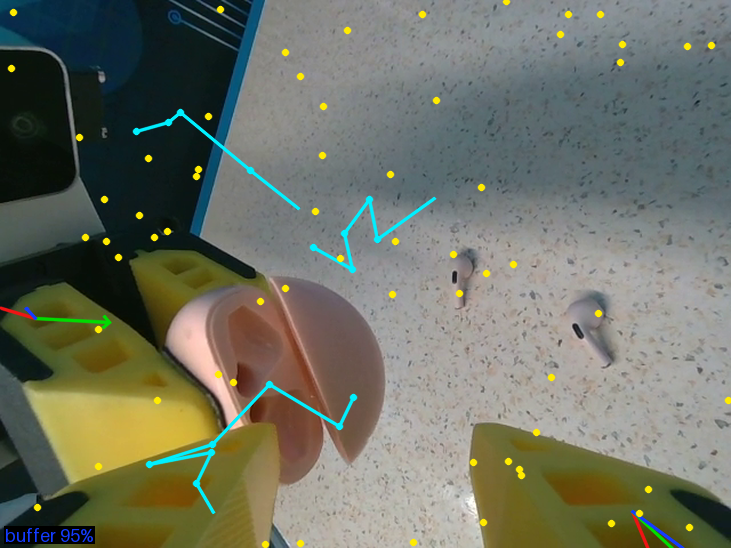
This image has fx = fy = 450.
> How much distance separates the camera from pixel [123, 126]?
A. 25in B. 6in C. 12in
A. 25in
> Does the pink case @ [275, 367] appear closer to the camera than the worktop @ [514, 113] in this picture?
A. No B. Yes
B. Yes
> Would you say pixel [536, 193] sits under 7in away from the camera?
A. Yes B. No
B. No
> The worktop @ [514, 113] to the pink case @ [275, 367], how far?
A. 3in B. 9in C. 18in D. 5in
B. 9in
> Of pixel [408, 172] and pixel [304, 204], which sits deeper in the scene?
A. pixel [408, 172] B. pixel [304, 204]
B. pixel [304, 204]
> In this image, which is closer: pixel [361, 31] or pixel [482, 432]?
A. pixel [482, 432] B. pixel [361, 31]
A. pixel [482, 432]
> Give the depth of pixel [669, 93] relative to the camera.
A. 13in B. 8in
B. 8in
